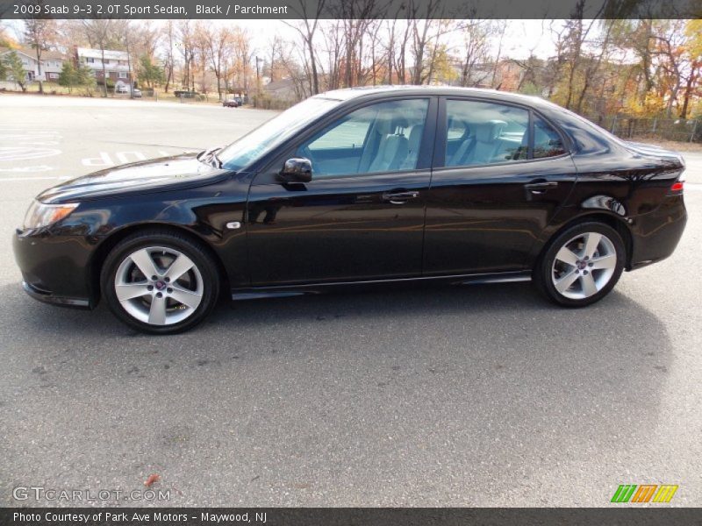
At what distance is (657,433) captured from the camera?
2.47 meters

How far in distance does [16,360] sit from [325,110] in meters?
2.55

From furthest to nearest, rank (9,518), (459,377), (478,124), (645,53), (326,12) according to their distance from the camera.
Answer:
(326,12)
(645,53)
(478,124)
(459,377)
(9,518)

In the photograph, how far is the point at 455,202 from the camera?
346 centimetres

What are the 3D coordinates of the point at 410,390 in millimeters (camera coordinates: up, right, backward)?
(-726, 337, -2775)

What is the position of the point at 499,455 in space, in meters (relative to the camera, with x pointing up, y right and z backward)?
(-0.90, 0.70, -2.29)

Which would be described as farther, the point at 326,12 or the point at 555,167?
the point at 326,12

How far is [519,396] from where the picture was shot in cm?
274

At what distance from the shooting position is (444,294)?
4.12 metres

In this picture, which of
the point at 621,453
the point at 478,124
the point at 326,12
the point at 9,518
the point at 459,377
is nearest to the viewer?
the point at 9,518

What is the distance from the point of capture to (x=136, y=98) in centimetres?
7656

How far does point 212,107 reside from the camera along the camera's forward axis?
55.7 m

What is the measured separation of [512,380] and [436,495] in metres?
1.07

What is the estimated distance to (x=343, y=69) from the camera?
40.7 meters

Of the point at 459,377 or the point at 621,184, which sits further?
the point at 621,184

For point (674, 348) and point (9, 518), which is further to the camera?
point (674, 348)

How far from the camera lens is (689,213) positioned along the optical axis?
23.4ft

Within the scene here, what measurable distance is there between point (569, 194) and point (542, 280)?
691mm

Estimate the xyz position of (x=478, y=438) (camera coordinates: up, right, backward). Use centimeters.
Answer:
(-86, 63, -240)

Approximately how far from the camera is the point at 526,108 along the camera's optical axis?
3.72 meters

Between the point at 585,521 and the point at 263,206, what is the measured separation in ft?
7.98

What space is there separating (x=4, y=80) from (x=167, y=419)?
83.6m

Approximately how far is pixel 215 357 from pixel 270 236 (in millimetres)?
860
